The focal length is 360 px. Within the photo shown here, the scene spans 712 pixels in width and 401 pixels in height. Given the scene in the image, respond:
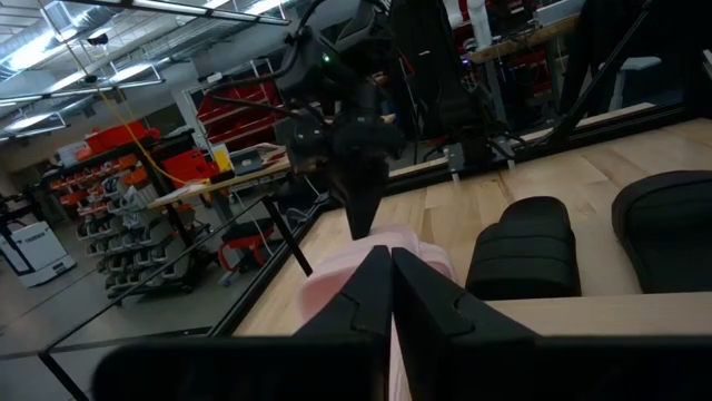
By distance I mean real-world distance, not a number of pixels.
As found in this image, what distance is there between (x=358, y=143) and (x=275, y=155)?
2551mm

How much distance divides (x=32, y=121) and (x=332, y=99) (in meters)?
6.355

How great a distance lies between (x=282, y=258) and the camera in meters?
0.665

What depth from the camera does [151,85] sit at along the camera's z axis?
5.149 metres

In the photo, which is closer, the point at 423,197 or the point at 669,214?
the point at 669,214

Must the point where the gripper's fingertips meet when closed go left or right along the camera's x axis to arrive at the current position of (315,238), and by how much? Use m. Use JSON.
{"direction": "left", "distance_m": 0.098}

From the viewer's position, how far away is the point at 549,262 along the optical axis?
0.326 m

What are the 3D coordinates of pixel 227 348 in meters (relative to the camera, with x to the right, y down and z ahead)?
(-0.013, 0.014, 0.035)

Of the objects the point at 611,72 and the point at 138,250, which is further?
the point at 138,250

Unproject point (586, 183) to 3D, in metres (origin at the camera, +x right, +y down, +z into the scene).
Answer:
(0.362, -0.033, 0.565)

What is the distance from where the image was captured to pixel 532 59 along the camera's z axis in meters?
3.395

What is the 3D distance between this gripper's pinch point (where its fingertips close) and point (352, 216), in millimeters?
301

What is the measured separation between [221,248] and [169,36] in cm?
353.9

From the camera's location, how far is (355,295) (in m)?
0.073

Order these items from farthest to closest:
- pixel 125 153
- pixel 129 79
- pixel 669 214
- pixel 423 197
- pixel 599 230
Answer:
pixel 129 79 > pixel 125 153 > pixel 423 197 > pixel 599 230 > pixel 669 214

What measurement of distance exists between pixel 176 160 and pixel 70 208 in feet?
3.614

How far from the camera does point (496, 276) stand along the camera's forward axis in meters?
0.327

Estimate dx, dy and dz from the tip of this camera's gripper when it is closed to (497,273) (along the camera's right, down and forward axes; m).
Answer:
(0.118, 0.045, 0.221)

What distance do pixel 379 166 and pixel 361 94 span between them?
96mm

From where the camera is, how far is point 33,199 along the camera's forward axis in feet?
14.999

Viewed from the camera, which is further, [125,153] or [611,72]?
[125,153]

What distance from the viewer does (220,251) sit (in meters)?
3.365

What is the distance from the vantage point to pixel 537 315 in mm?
287

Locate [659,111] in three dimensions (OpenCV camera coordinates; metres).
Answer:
(0.589, -0.181, 0.696)

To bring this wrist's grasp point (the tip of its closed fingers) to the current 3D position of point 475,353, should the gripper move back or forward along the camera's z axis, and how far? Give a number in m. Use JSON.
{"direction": "back", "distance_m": 0.060}

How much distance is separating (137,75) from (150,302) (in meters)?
3.481

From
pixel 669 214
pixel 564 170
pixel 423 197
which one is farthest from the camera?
pixel 423 197
